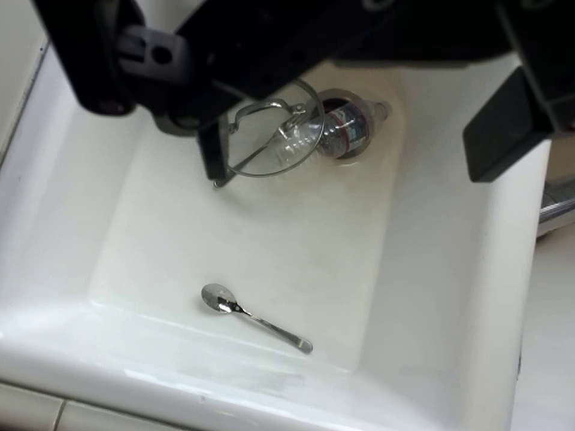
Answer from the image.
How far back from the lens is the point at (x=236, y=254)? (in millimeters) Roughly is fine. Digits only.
336
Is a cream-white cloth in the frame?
No.
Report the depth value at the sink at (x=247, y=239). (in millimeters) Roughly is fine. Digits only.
339
